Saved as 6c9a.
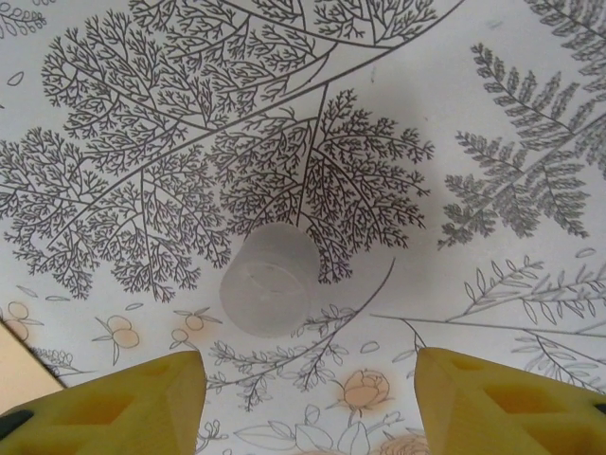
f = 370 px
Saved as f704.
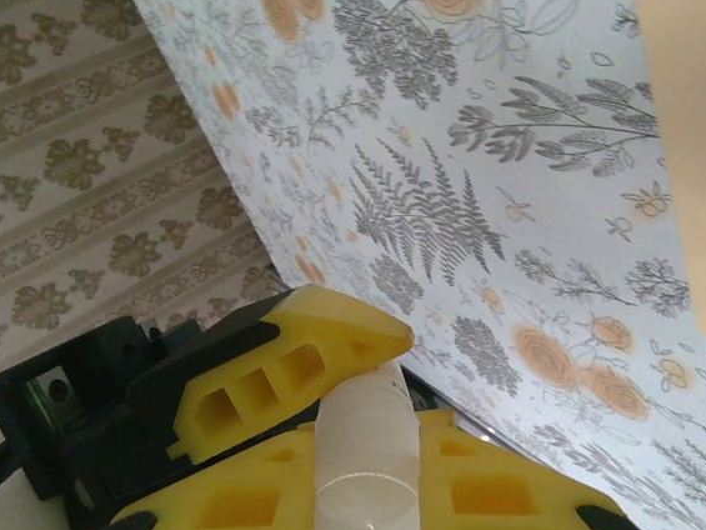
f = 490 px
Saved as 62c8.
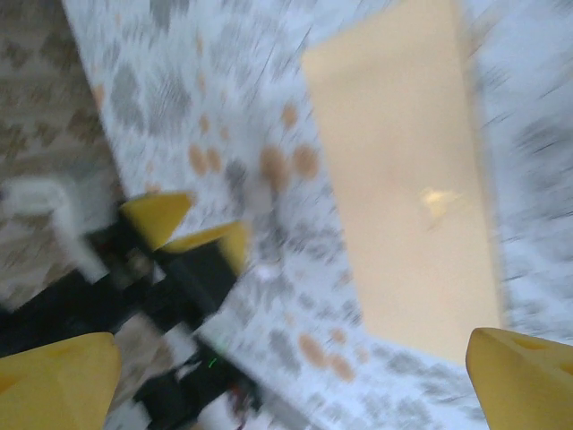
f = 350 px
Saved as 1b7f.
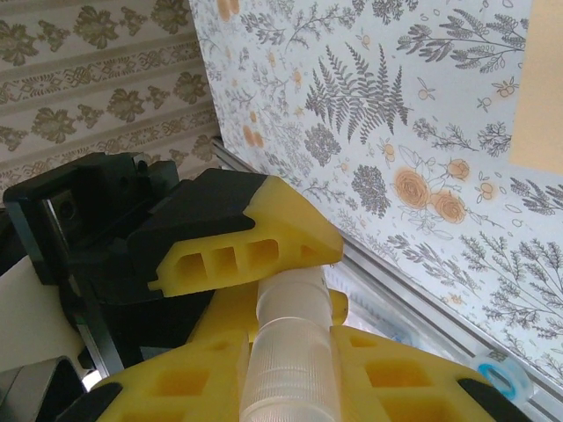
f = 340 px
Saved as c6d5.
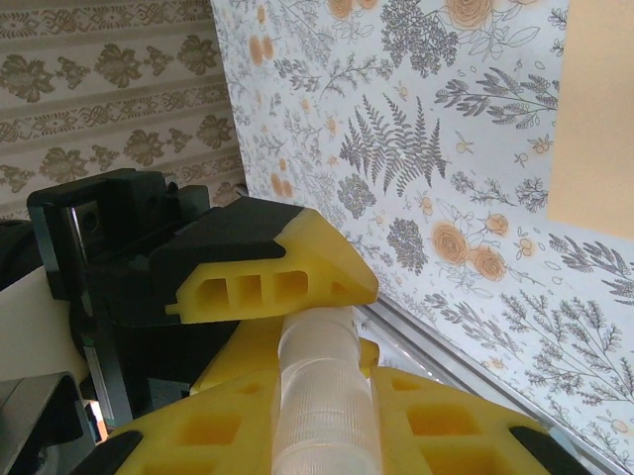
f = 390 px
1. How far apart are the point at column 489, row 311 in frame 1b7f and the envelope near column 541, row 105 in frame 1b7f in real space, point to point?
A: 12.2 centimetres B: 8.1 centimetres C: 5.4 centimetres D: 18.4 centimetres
D
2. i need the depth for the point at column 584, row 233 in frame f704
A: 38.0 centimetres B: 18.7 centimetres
B
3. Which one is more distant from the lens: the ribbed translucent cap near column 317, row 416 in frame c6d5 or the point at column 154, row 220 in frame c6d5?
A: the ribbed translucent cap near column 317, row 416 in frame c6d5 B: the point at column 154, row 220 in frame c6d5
B
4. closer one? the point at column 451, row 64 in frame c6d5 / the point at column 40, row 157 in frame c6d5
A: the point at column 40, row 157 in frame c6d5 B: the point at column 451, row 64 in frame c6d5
B
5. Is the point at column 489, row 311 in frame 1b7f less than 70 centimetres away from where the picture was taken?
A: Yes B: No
A
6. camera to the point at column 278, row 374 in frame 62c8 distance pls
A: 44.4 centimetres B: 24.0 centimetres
A
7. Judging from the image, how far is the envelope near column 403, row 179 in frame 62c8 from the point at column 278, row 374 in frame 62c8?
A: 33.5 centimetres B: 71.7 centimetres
A
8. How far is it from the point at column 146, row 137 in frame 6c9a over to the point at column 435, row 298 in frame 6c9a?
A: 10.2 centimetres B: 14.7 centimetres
A
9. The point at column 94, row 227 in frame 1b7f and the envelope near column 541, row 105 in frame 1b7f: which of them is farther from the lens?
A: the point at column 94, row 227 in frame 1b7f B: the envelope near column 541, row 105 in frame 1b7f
B
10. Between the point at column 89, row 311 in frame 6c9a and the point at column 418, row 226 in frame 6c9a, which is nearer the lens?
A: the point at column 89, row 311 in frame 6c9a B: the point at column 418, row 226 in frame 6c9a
B
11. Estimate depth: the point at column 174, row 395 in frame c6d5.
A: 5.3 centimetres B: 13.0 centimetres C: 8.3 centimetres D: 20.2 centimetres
B
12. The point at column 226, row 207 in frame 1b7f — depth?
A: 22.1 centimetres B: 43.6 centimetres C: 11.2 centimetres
C
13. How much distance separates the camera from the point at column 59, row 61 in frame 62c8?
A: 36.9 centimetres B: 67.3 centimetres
B
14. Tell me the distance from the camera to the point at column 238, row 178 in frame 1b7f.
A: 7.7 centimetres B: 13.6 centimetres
B
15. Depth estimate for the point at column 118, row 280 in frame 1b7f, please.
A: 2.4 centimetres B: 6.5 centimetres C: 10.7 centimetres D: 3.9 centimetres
C
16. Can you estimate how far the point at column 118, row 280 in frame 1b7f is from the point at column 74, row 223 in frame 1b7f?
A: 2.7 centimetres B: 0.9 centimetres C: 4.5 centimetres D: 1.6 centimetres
A
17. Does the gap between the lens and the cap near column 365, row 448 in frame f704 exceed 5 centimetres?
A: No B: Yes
B
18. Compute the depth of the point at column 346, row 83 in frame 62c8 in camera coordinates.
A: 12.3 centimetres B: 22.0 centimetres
B
